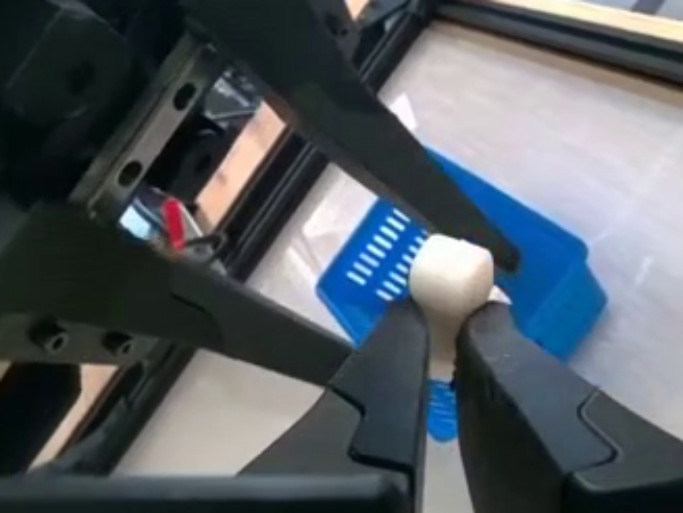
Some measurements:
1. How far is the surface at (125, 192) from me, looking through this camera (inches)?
It's about 5.8 in away.
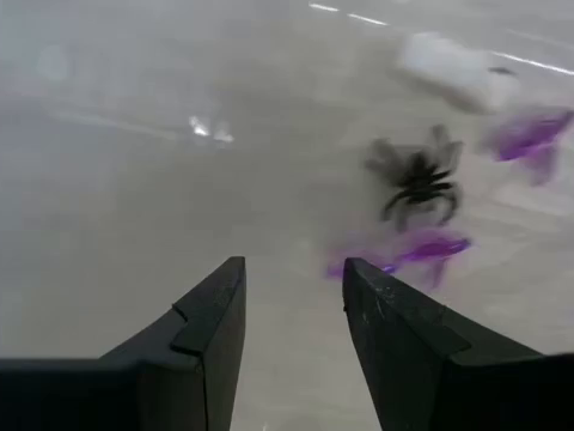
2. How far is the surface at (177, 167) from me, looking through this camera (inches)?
It's about 4.8 in away.
